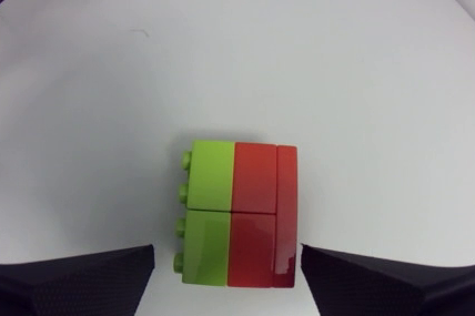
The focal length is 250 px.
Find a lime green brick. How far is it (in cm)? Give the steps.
Pixel: (204, 227)
Endpoints: (199, 283), (204, 211)
Span in the image = sqrt((204 - 199)**2 + (283 - 211)**2) = 72 px
Actual span ~ 3.1 cm
Distance from the camera = focal length * actual span / span in the image = 250 * 3.1 / 72 = 10.8 cm
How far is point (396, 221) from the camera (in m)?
0.136
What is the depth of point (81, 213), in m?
0.136
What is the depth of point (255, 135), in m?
0.147
